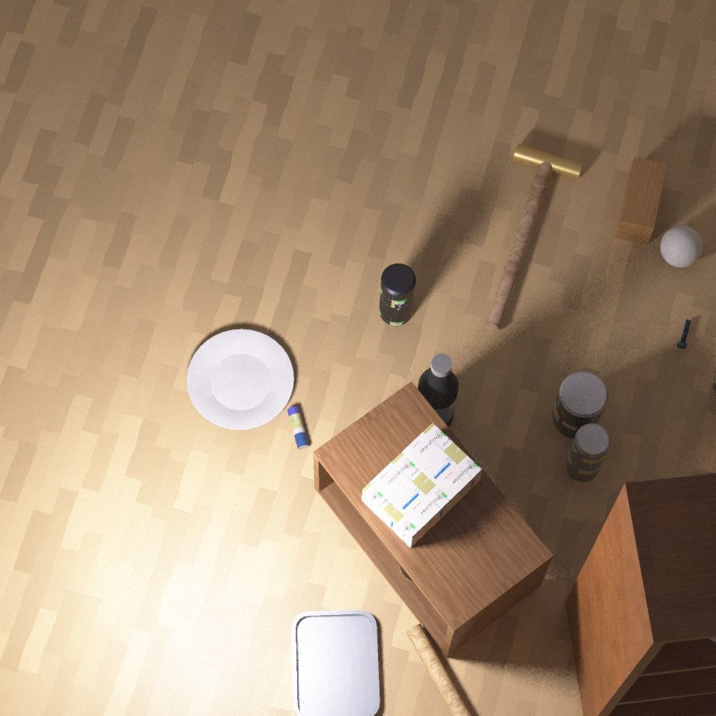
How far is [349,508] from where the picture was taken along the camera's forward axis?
9.308ft

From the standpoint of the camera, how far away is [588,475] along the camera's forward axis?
111.48 inches

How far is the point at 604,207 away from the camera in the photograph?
119.39 inches

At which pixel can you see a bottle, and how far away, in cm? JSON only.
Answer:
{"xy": [440, 387], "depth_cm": 273.4}

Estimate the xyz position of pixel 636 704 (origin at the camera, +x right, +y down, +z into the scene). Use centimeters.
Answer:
(40.7, 50.6, 273.4)

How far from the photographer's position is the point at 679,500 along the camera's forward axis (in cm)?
221.6

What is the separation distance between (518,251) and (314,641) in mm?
698

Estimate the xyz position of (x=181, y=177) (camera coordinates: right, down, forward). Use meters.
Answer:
(-0.286, -0.292, 3.042)

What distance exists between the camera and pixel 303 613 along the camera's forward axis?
9.118 ft

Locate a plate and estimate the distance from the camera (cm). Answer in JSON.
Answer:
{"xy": [240, 379], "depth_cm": 291.6}

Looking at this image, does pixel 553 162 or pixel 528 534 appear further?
pixel 553 162

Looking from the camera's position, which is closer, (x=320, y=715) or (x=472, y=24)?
(x=320, y=715)

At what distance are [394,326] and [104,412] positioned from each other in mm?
472

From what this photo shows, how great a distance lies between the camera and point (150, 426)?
9.489 ft

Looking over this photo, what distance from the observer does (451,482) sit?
261.6 cm

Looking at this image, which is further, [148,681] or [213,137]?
[213,137]

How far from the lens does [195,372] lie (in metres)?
2.909

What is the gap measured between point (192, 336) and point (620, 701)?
0.891m

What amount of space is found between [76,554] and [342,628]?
41.5cm
